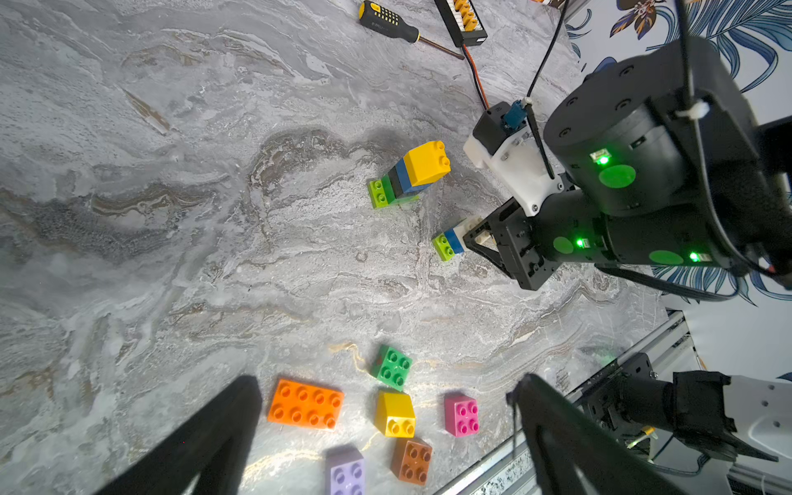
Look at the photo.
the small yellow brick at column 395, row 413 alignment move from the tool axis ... Right by 0.5 cm and down by 18.1 cm.
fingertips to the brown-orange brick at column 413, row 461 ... 24.3 cm.
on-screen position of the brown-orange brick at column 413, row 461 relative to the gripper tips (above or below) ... Below.
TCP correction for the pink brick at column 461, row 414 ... Right by 7.9 cm and down by 21.6 cm.
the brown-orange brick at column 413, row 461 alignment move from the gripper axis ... Right by 2.3 cm and down by 22.5 cm.
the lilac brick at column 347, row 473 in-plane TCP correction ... Left by 3.8 cm and down by 20.3 cm.
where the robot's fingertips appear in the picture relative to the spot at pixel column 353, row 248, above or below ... Below.
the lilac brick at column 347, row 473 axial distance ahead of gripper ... 6.8 cm.
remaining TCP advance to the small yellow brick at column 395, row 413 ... 10.5 cm.
